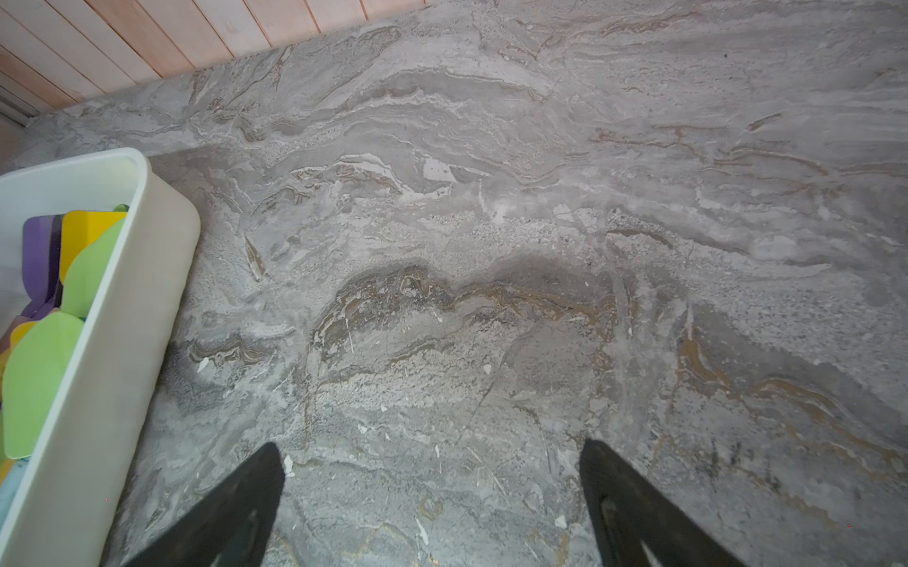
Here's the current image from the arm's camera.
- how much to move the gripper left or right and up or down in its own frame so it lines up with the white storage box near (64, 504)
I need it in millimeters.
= 234 left, 120 down
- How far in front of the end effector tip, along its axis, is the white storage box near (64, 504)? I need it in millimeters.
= 54
